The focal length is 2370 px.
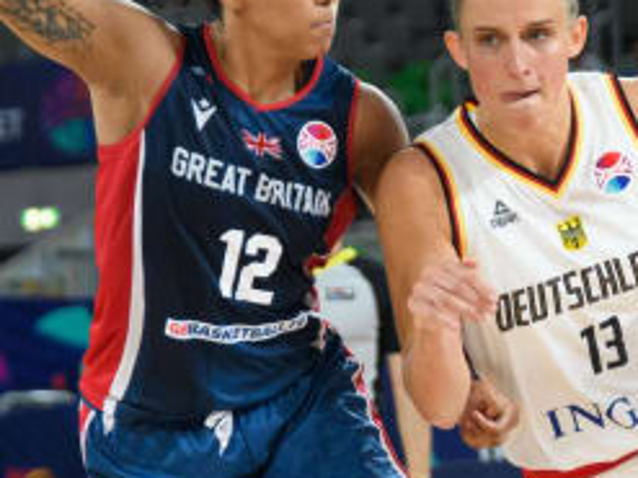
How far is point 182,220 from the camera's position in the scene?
14.7 feet

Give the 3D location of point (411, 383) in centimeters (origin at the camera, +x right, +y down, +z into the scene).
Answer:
(17, 27, 442)

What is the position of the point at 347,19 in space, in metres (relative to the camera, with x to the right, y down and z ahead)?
(0.32, -2.37, 25.90)

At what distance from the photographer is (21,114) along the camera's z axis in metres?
25.3

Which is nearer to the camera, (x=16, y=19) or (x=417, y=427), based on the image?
(x=16, y=19)

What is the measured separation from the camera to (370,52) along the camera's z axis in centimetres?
2536

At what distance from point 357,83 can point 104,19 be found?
0.53 m

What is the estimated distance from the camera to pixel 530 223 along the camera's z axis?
4620 mm

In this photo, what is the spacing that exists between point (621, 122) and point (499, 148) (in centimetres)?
26

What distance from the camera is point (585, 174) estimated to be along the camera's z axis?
4.67 metres

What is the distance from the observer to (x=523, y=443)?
4.67 m

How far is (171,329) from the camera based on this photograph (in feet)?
14.7

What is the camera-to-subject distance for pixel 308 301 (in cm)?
460

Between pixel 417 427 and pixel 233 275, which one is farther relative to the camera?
pixel 417 427

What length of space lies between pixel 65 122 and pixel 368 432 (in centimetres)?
2086

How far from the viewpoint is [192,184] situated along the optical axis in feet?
14.6

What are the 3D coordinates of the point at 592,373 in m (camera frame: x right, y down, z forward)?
(0.53, 0.26, 4.58)

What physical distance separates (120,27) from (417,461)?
231 cm

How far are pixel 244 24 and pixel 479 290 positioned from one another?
0.80 metres

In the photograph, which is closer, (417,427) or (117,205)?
(117,205)

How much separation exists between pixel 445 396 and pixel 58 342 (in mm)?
16965
